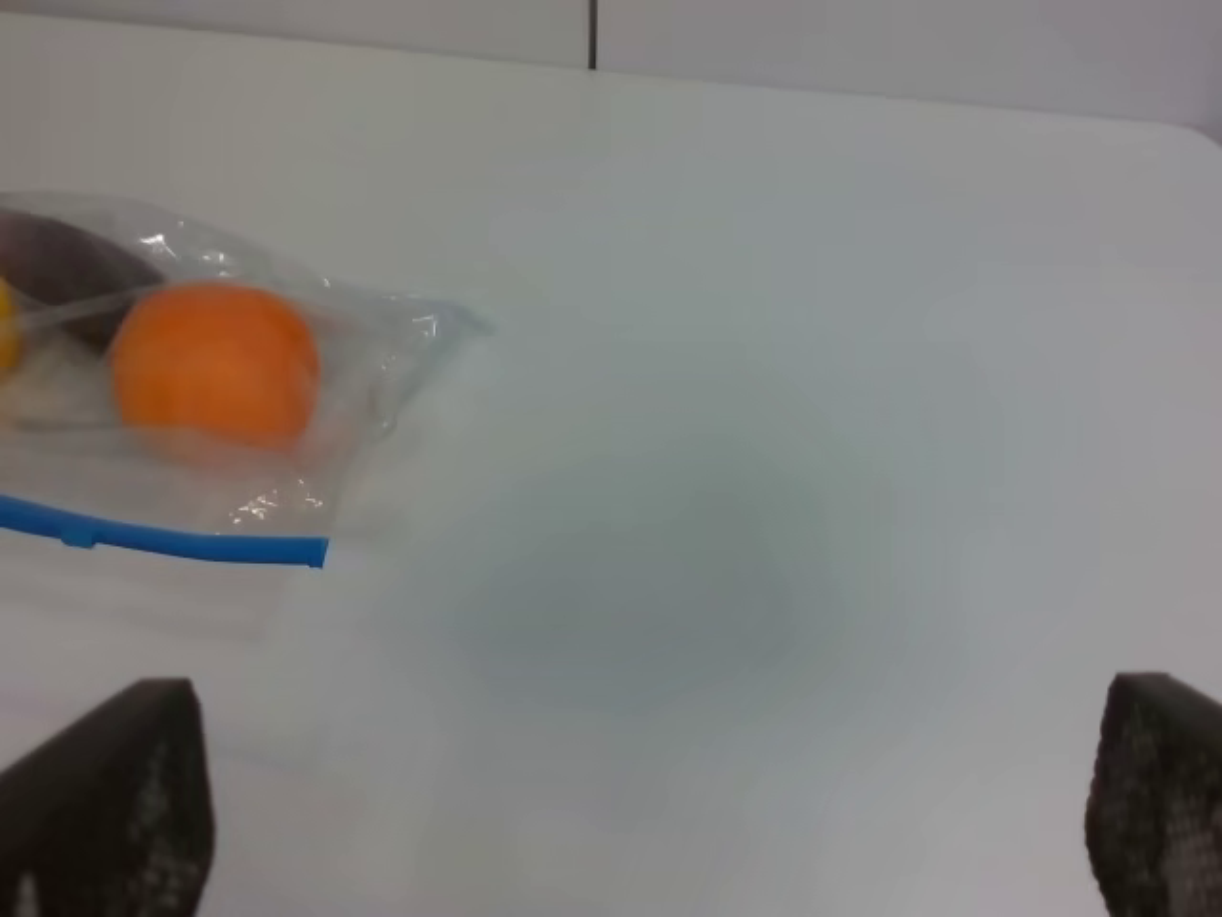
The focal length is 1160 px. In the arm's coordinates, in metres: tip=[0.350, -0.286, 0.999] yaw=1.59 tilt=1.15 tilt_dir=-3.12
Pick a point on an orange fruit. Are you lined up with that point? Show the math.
Orange fruit: pixel (210, 358)
Spot straight below the gripper: below the image
Offset right in the image ≈ -0.148 m
Offset up in the image ≈ 0.282 m
Image right, in the arm's axes = (cos(yaw), sin(yaw)) = (cos(1.59), sin(1.59)) = (-0.019, 1.000)
Image up, in the arm's axes = (-sin(yaw), cos(yaw)) = (-1.000, -0.019)
Move = offset right × image right + offset up × image up = -0.148 × (-0.019, 1.000) + 0.282 × (-1.000, -0.019) = (-0.279, -0.153) m
Goal = tip + move = (0.350, -0.286) + (-0.279, -0.153) = (0.071, -0.439) m
Length of the move = √((-0.279)² + (-0.153)²) = 0.318 m
Lined up (within 0.02 m)? 0.318 ≥ 0.02, so no
